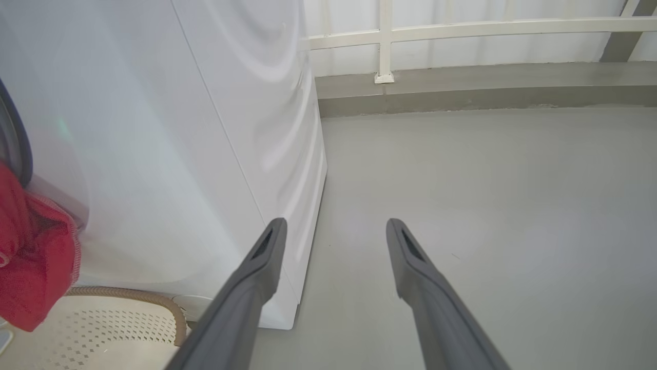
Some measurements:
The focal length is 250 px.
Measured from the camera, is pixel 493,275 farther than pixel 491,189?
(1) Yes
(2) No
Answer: (2)
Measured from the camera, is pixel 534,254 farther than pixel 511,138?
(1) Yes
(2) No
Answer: (2)
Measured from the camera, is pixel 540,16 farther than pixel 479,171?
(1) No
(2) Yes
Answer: (2)
